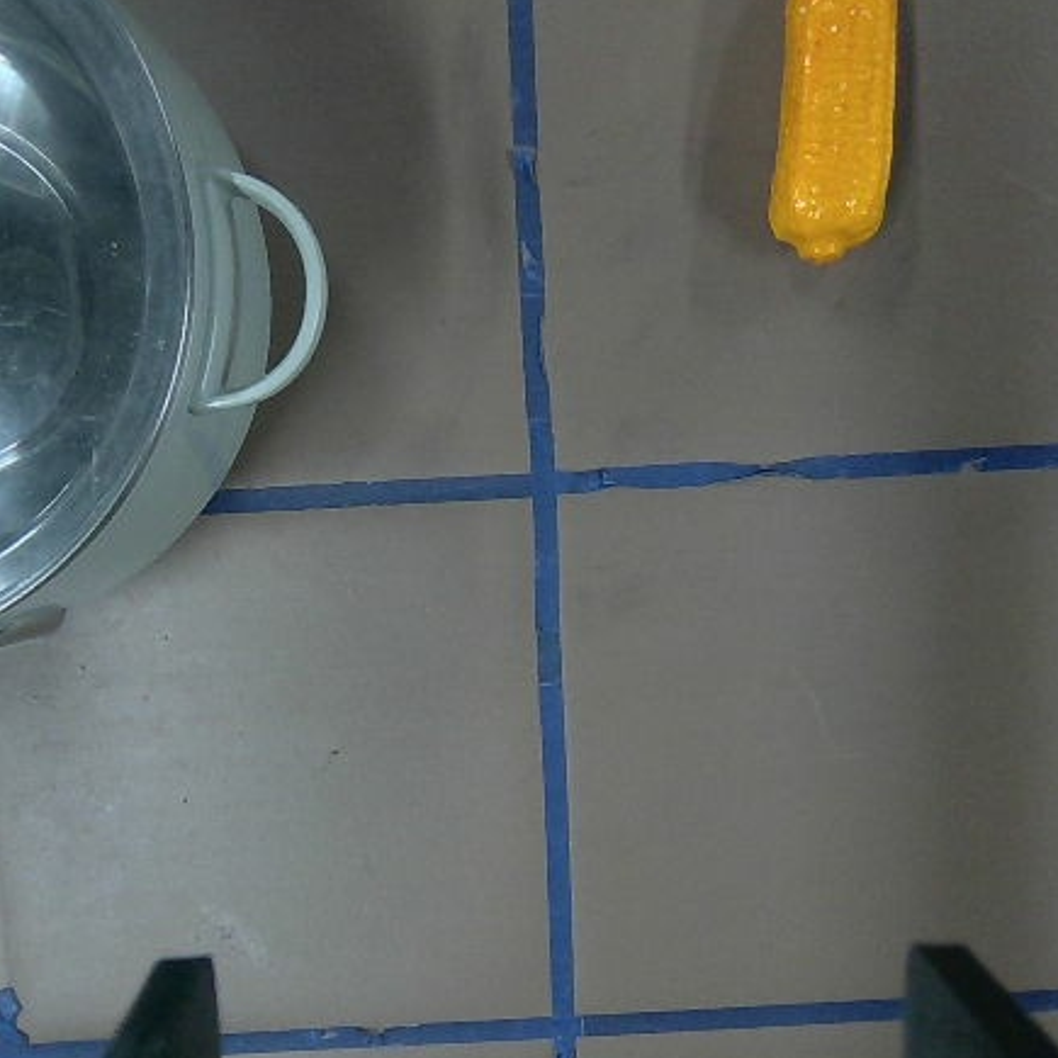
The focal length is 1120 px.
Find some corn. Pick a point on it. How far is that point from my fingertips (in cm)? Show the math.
Where the fingertips would meet: pixel (555, 984), depth ≈ 16.0 cm
Corn: pixel (840, 47), depth ≈ 40.9 cm
Forward = object depth - fingertip depth = 40.9 - 16.0 = 24.9 cm
Right of the fingertips ≈ 12.1 cm
Down from the fingertips ≈ -24.7 cm
Total distance = √(forward² + right² + down²) = √(24.9² + 12.1² + (-24.7)²) = 37.1 cm
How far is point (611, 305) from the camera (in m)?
0.453
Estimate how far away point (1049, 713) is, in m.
0.473
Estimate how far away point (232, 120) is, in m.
0.444
